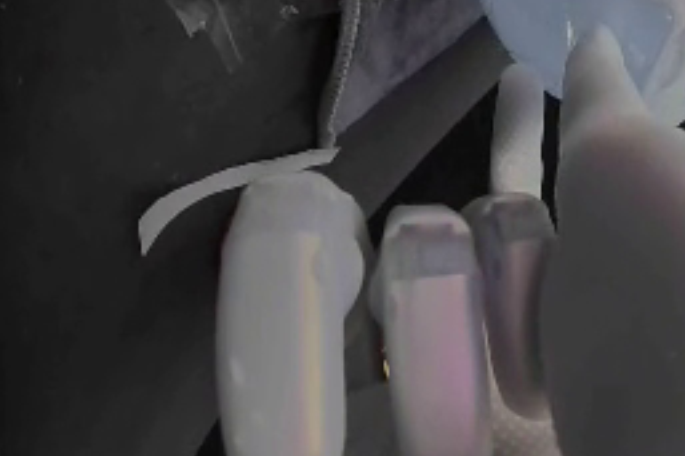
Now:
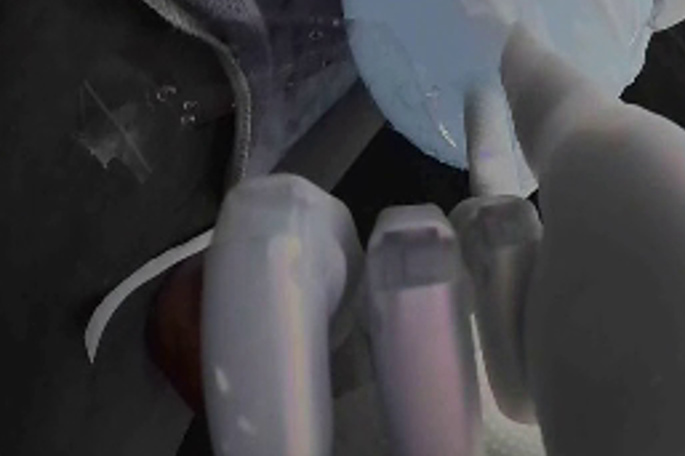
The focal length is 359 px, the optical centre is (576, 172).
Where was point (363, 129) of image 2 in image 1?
[467, 92]
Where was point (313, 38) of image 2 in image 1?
out of view
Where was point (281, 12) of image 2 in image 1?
out of view
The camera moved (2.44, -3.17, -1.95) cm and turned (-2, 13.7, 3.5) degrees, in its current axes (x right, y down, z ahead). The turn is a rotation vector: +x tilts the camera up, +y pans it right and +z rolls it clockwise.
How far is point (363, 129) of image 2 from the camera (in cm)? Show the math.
Match in image 1: (467, 92)
Lens distortion: too large to triangulate
Estimated depth ≈ 33.0 cm
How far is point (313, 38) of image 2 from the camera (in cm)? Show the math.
Match in image 1: out of view, so can't triangulate
Estimated depth ≈ 18.0 cm
